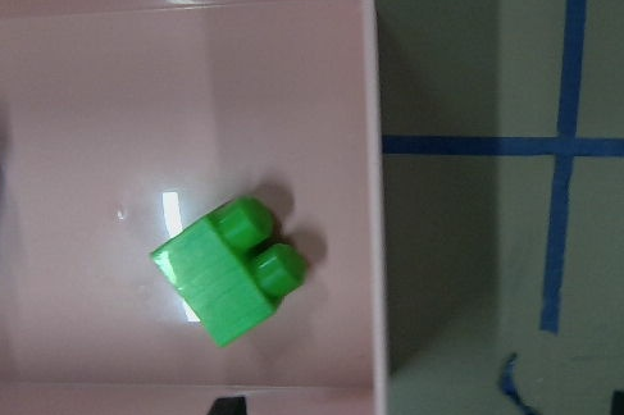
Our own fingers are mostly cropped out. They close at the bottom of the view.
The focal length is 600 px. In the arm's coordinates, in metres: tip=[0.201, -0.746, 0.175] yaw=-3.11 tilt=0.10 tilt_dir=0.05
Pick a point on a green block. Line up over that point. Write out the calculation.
Green block: at (232, 279)
Spot straight below the gripper: (434, 260)
Offset right in the picture ≈ -0.103 m
Offset up in the picture ≈ -0.003 m
Picture right, in the arm's axes = (cos(yaw), sin(yaw)) = (cos(-3.11), sin(-3.11)) = (-1.000, -0.032)
Picture up, in the arm's axes = (-sin(yaw), cos(yaw)) = (0.032, -1.000)
Move = offset right × picture right + offset up × picture up = -0.103 × (-1.000, -0.032) + (-0.003) × (0.032, -1.000) = (0.103, 0.006) m
Goal = tip + move = (0.201, -0.746) + (0.103, 0.006) = (0.304, -0.740) m
Length of the move = √(0.103² + 0.006²) = 0.103 m
Lined up already (within 0.02 m)? 0.103 ≥ 0.02, so no
